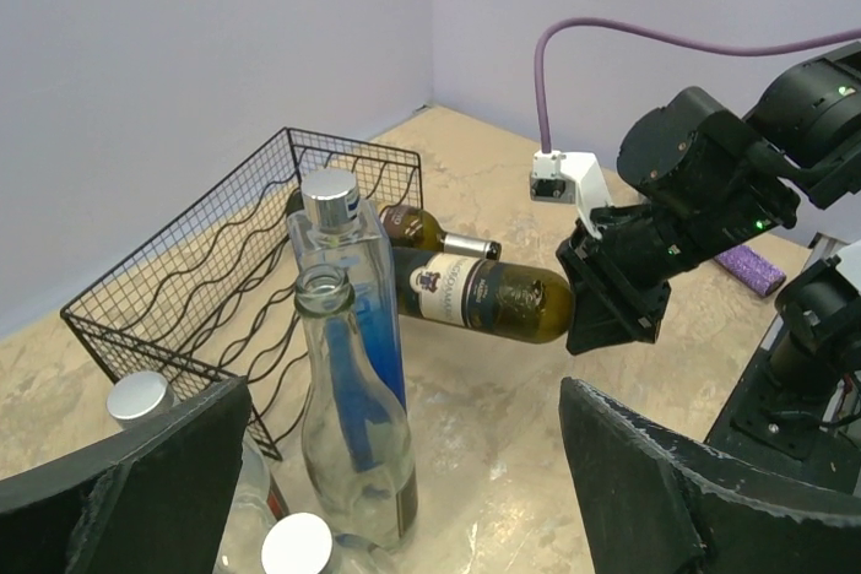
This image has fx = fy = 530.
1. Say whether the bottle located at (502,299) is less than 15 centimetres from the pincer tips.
no
